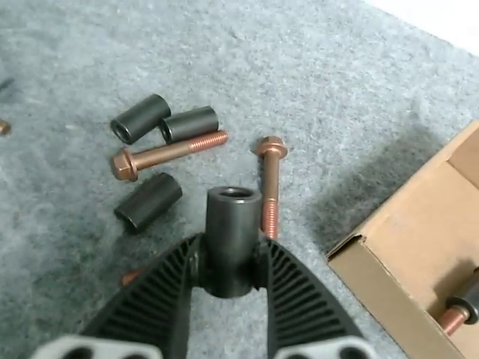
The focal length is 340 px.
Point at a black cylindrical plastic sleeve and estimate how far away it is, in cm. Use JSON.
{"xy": [135, 123], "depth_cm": 19.8}
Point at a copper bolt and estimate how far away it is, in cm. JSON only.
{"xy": [454, 317], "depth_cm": 15.5}
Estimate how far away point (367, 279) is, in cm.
17.1
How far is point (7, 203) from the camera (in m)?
0.17
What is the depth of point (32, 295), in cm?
15.0
